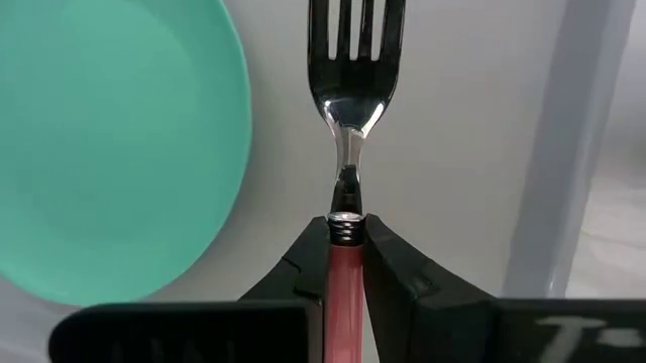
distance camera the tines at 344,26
102 millimeters
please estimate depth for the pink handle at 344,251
98 millimeters
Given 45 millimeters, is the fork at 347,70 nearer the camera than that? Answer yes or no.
no
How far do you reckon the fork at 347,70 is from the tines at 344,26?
13 millimeters
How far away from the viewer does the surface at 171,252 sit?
221 millimeters
